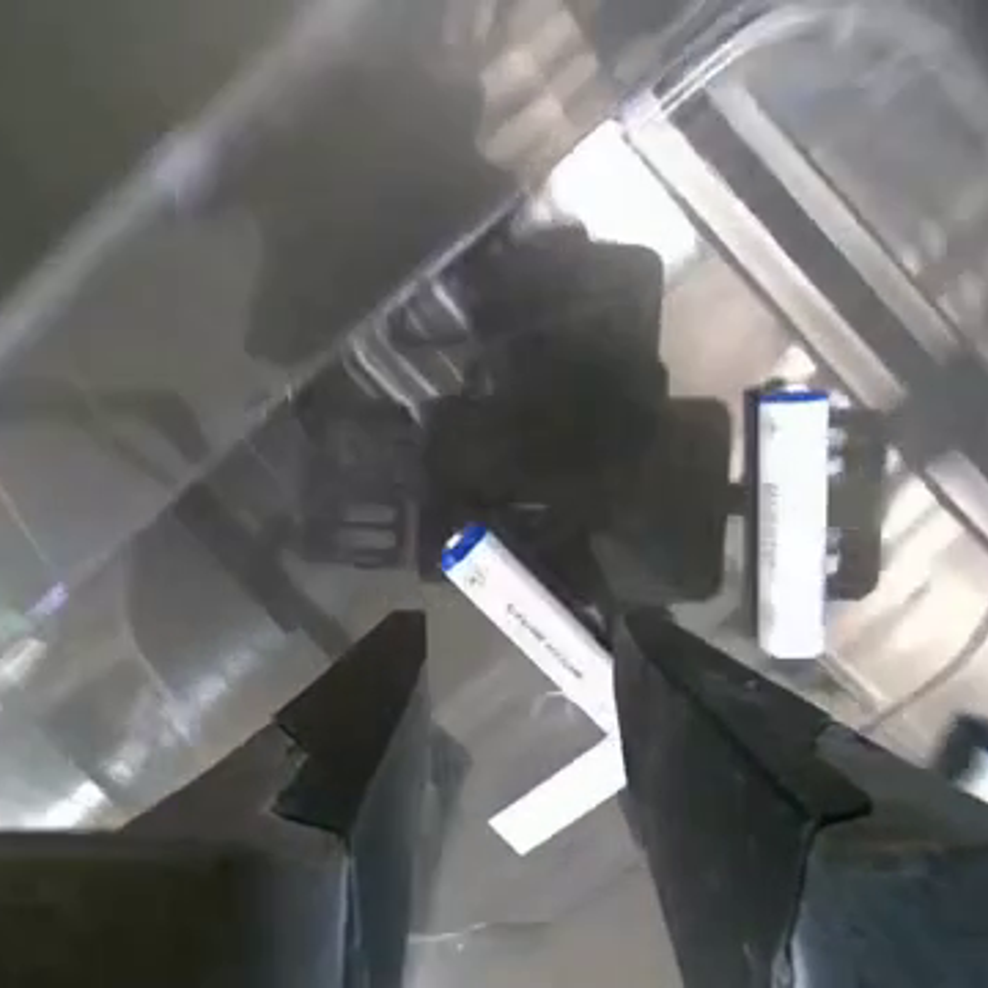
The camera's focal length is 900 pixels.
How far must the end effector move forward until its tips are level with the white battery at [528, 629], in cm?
3.8 centimeters
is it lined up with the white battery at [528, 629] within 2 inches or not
yes
